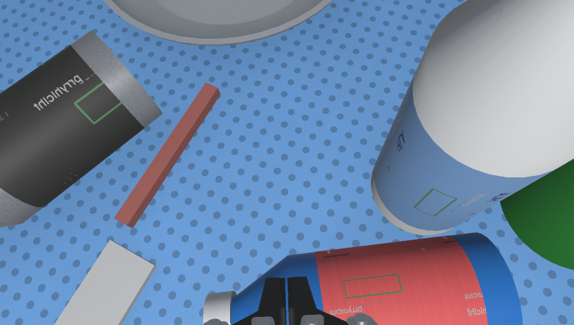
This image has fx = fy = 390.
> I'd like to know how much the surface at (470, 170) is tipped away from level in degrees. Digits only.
89
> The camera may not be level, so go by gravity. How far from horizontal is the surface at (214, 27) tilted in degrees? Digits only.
23
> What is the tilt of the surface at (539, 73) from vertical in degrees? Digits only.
27
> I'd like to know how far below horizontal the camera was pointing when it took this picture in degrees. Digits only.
69
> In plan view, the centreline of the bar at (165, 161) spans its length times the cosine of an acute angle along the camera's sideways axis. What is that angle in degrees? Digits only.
62
